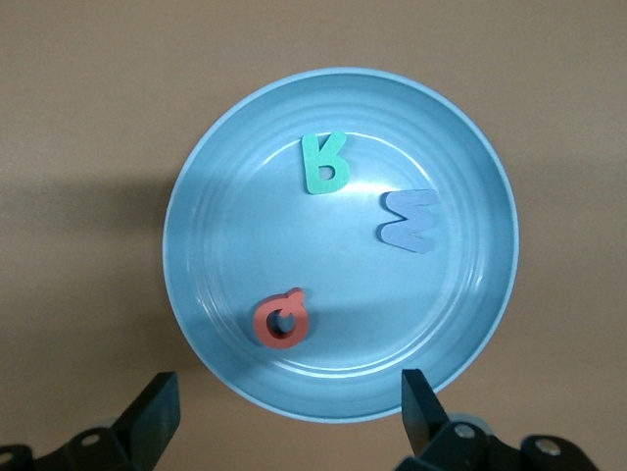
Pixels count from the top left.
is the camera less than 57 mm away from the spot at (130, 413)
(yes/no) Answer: no
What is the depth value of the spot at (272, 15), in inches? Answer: 8.2
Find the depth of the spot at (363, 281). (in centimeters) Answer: 22.9
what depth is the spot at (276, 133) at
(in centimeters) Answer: 20.9
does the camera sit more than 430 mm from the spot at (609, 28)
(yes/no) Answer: no
